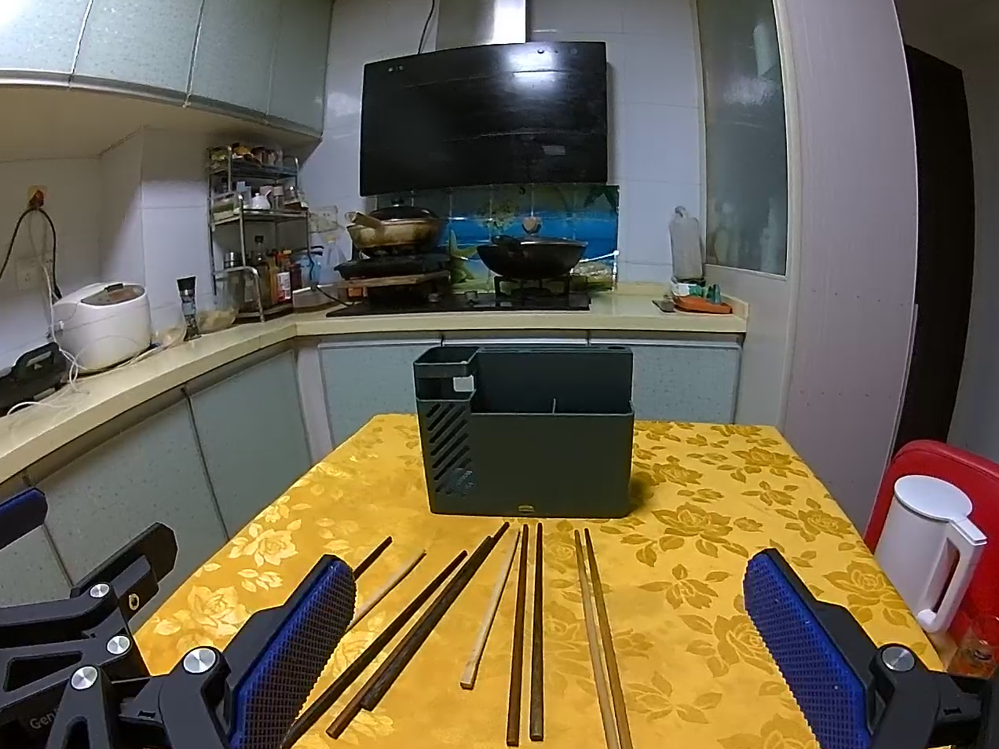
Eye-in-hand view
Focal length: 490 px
breadth of the dark green holder box at [525, 432] - 20.4 cm.
Euclidean the dark green holder box at [525, 432]–the white jug at [931, 546] - 55.9 cm.
depth at the dark brown chopstick at [516, 644] - 31.9 cm.
